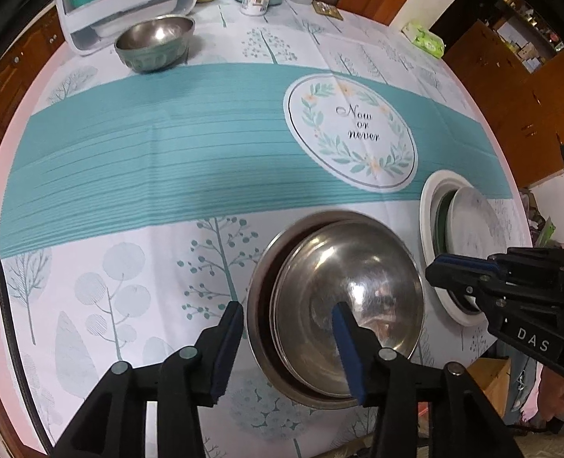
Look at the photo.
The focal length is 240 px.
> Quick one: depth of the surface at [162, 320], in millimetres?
170
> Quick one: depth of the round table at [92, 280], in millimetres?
162
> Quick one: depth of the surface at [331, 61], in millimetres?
325
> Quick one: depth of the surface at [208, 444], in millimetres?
142
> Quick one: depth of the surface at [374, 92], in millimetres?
325
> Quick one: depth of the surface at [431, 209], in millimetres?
256
